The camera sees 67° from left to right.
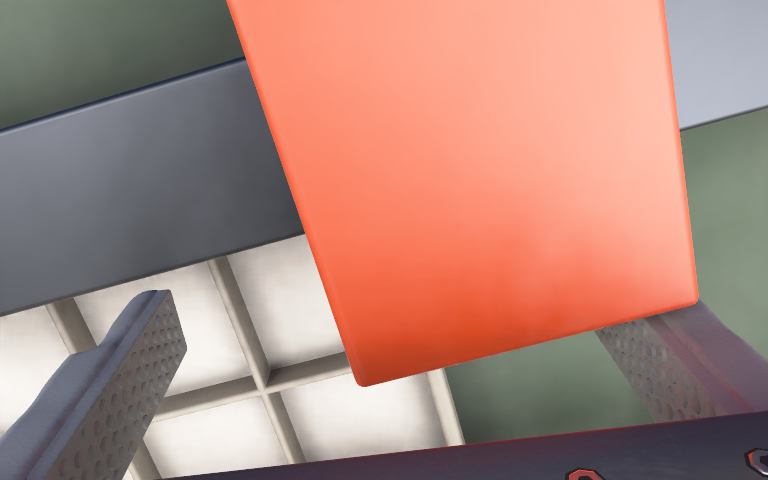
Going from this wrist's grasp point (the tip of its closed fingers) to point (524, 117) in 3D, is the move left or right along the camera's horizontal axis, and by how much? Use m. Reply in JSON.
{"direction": "right", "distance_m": 0.027}

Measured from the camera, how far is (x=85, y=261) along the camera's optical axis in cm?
16.5

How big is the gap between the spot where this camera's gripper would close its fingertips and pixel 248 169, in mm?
49

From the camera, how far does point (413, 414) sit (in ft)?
0.729

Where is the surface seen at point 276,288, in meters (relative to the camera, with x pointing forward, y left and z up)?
(0.205, 0.038, -0.017)

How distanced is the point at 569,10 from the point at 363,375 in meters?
0.077

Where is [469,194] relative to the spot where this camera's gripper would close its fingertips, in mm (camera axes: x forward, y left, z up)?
(-57, -18, 24)

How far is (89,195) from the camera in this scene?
0.522 feet

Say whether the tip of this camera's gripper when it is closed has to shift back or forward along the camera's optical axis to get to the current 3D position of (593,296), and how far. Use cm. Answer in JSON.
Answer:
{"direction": "back", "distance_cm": 5.1}

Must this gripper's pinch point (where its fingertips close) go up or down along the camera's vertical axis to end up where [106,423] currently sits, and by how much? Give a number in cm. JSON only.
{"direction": "down", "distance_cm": 2.2}

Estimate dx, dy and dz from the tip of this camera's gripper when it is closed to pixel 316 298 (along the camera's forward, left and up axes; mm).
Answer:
(43, 22, -5)

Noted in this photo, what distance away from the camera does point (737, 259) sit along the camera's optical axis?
0.690 ft

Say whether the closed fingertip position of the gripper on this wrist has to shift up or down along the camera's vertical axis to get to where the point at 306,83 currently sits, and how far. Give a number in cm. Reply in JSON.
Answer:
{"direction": "up", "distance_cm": 4.2}

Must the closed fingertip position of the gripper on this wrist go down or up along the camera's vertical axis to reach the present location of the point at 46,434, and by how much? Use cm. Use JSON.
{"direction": "down", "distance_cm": 2.0}

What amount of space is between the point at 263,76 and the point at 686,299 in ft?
0.292

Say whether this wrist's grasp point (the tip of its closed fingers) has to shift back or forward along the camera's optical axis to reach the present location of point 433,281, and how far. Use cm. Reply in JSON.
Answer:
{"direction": "back", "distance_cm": 5.2}

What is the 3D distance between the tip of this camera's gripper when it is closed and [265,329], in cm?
6.4

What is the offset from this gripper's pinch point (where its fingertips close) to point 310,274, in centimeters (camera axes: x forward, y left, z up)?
(4.0, 2.3, 0.4)

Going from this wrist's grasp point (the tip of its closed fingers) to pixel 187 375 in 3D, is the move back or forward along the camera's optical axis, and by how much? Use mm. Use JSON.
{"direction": "forward", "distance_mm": 52}

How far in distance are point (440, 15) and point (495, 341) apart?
0.061 meters
